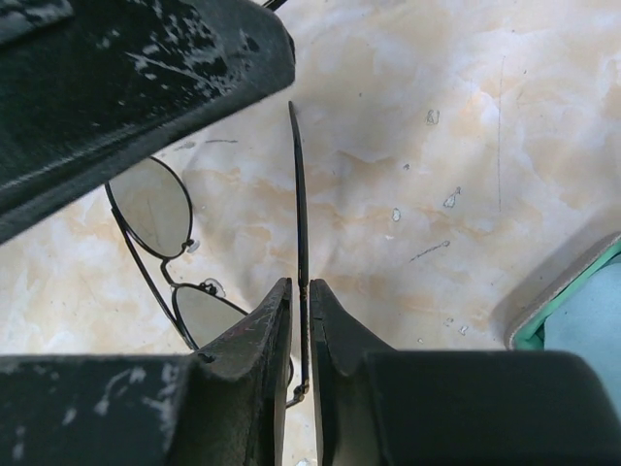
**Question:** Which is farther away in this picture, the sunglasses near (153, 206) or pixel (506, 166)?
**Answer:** The sunglasses near (153, 206)

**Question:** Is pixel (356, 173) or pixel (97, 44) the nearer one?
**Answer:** Pixel (97, 44)

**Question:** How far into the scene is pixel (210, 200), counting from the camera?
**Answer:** Approximately 20.5cm

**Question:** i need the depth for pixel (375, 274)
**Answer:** Approximately 17.6cm

